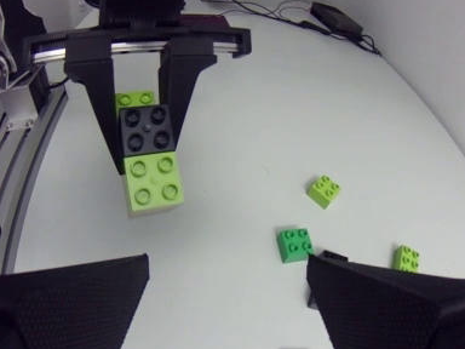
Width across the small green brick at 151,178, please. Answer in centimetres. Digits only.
3.1
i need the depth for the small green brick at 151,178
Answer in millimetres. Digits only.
151
